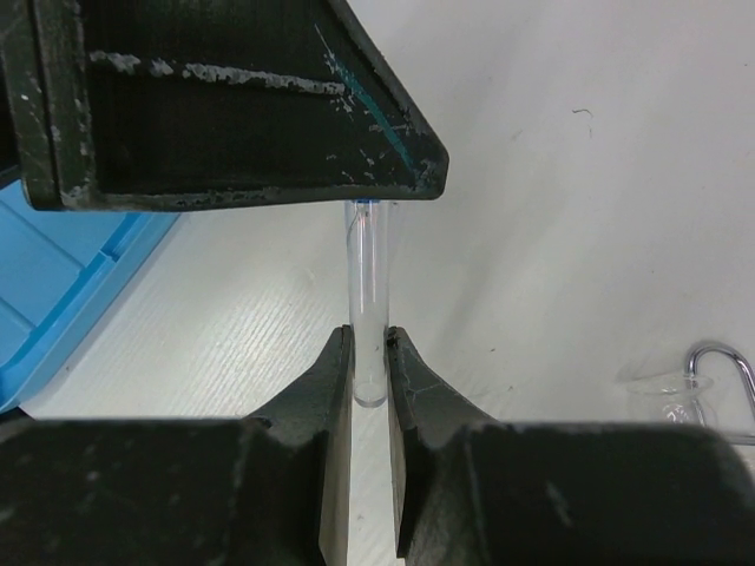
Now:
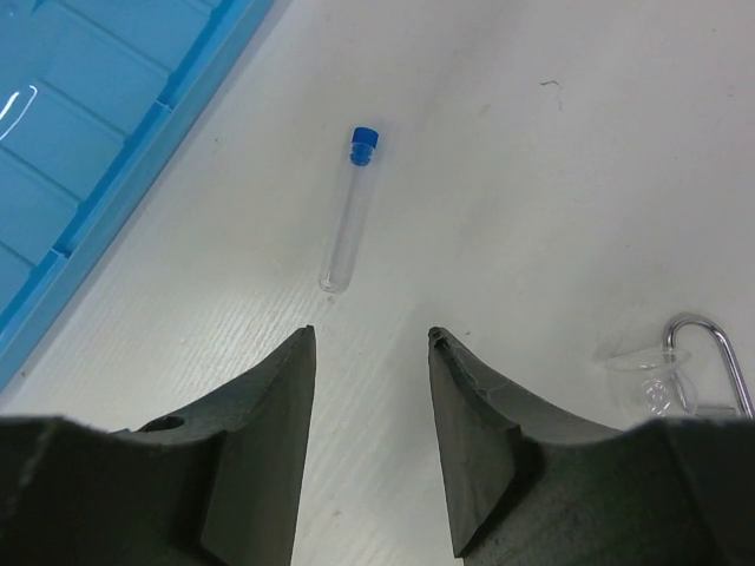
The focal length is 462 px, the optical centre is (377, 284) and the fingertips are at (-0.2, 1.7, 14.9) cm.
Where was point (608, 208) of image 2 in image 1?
[633, 233]
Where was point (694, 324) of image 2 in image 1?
[716, 352]
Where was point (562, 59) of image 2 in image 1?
[593, 87]
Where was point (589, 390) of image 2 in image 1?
[609, 411]
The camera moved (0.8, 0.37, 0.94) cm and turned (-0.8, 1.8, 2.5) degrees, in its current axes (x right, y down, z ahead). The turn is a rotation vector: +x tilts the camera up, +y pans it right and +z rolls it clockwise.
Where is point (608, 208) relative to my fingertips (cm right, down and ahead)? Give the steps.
Match in image 1: (633, 233)
Lens distortion: small
Without the rotation = (633, 233) rotated by (0.8, -1.8, -2.5) degrees = (612, 217)
Parallax in y = 217 - 208 = 9 px, too small to triangulate
Depth: about 23.0 cm
Right of the camera = (x - centre x) * depth / focal length = (608 - 377) * 23.0 / 462 = 11.5 cm
Down from the camera = (y - centre y) * depth / focal length = (208 - 284) * 23.0 / 462 = -3.8 cm
Offset = (right, down, depth) - fingertips = (11.5, -3.8, 23.0) - (-0.2, 1.7, 14.9) = (11.7, -5.5, 8.1) cm
Would closing now pinch that exact spot? no
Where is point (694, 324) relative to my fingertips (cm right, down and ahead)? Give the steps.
Match in image 1: (716, 352)
Lens distortion: small
Without the rotation = (716, 352) rotated by (0.8, -1.8, -2.5) degrees = (696, 330)
Parallax in y = 330 - 324 = 6 px, too small to triangulate
Depth: about 22.1 cm
Right of the camera: about 15.4 cm
Down from the camera: about 2.0 cm
Offset = (right, down, depth) - fingertips = (15.4, 2.0, 22.1) - (-0.2, 1.7, 14.9) = (15.6, 0.3, 7.2) cm
Would closing now pinch that exact spot? no
